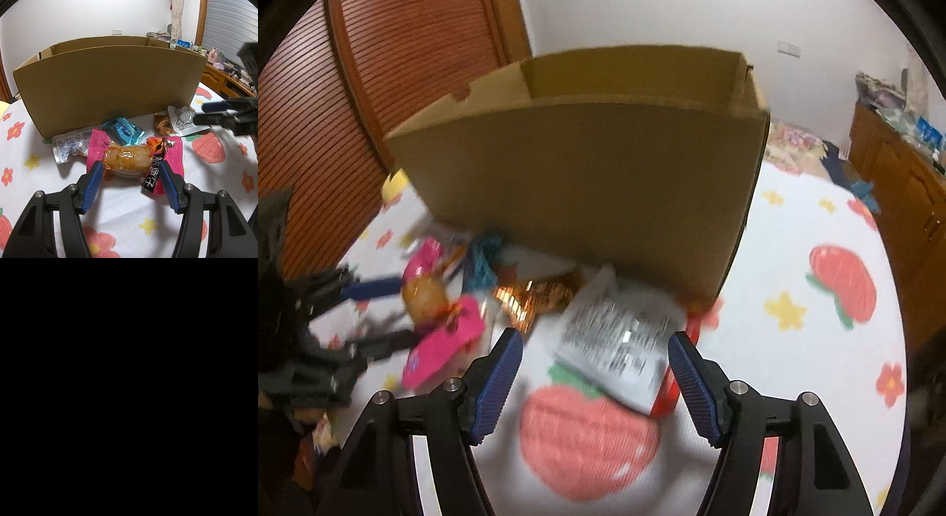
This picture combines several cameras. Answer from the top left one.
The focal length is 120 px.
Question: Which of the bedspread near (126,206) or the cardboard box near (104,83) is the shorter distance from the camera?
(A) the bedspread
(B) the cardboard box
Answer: (A)

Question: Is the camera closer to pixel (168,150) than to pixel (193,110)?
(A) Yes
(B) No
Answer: (A)

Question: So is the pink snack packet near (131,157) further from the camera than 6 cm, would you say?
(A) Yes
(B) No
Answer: (A)

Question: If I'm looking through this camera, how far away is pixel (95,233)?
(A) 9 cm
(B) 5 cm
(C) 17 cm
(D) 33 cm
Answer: (A)

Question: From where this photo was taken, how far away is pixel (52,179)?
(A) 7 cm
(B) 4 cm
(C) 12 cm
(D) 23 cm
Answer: (C)

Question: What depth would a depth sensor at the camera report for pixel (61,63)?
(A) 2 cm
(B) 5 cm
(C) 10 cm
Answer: (C)

